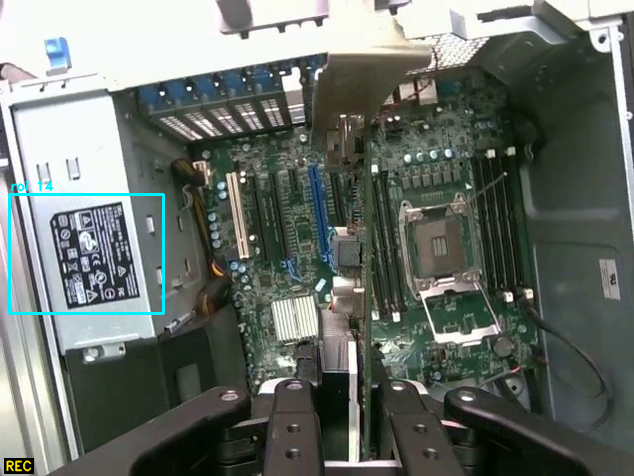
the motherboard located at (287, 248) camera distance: 39.7 centimeters
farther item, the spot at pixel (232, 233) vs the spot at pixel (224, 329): the spot at pixel (232, 233)
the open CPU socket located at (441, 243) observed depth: 39.8 centimeters
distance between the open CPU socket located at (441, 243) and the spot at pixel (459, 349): 11.3 centimeters
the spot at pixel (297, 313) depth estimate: 39.9 centimeters
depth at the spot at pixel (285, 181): 39.7 centimeters
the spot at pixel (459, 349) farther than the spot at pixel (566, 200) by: 7.4 centimeters
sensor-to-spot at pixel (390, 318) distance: 39.7 centimeters
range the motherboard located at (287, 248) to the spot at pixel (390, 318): 12.7 centimeters
